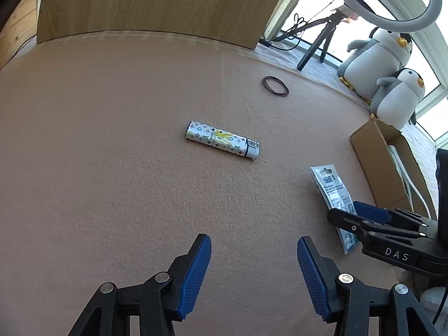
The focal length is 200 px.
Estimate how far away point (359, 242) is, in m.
0.240
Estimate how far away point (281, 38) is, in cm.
41.1
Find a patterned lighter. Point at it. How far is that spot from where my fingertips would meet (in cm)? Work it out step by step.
Where the fingertips would meet: at (253, 238), depth ≈ 13.1 cm
Patterned lighter: at (200, 132), depth ≈ 19.6 cm
Forward = object depth − fingertip depth = 19.6 − 13.1 = 6.5 cm
Right of the fingertips ≈ -5.5 cm
Down from the fingertips ≈ -9.0 cm
Distance = √(forward² + right² + down²) = √(6.5² + (-5.5)² + (-9.0)²) = 12.4 cm
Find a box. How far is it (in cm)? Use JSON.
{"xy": [370, 140], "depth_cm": 29.4}
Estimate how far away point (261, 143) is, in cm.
23.8
